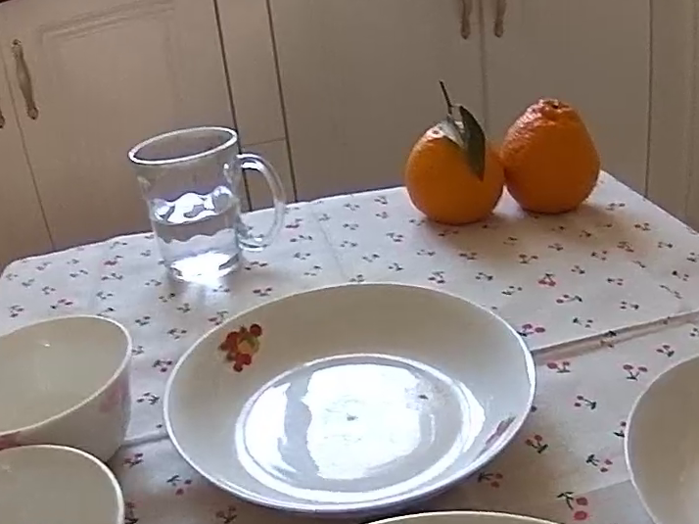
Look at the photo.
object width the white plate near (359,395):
176 mm
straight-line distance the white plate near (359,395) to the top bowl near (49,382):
171 mm
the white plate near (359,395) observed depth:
386 mm
